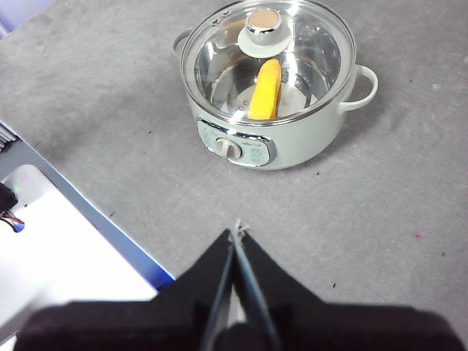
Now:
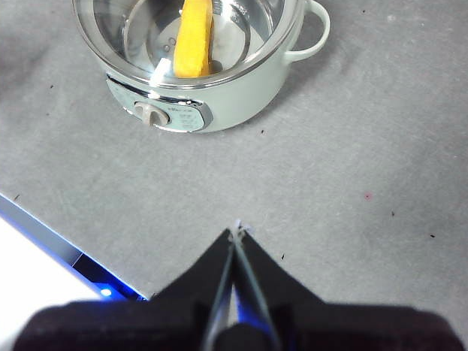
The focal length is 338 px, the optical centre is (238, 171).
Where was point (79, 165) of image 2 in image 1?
[163, 192]
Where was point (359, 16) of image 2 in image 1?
[406, 85]
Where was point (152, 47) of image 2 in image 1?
[231, 105]
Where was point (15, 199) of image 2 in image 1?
[110, 216]
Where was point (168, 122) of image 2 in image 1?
[240, 156]
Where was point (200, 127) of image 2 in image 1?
[266, 161]
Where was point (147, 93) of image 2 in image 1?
[227, 130]
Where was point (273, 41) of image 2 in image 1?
[330, 93]
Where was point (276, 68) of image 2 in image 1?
[331, 116]
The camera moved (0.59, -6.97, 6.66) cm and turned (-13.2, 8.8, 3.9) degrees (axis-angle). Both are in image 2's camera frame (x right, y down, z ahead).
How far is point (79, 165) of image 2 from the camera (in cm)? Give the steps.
In image 1: (163, 192)
Lens distortion: small
With the camera's turn undone = (163, 192) rotated by (13.2, -8.8, -3.9) degrees = (104, 120)
Parallax in y = 120 − 165 = -45 px
Pixels from centre = 120 − 171 = -51 px
Depth = (focal length × move down − pixels from centre × move ahead) ÷ parallax = (338 × (-6.97) − (-51) × 6.66) ÷ (-45) = (-2355.86 − (-339.66)) ÷ (-45) = -2016.2 ÷ (-45) = 44.8 cm
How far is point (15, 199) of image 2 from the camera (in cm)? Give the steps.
In image 1: (110, 216)
Lens distortion: small
With the camera's turn undone = (110, 216) rotated by (13.2, -8.8, -3.9) degrees = (49, 149)
Parallax in y = 149 − 199 = -50 px
Pixels from centre = 149 − 171 = -22 px
Depth = (focal length × move down − pixels from centre × move ahead) ÷ parallax = (338 × (-6.97) − (-22) × 6.66) ÷ (-50) = (-2355.86 − (-146.52)) ÷ (-50) = -2209.34 ÷ (-50) = 44.2 cm
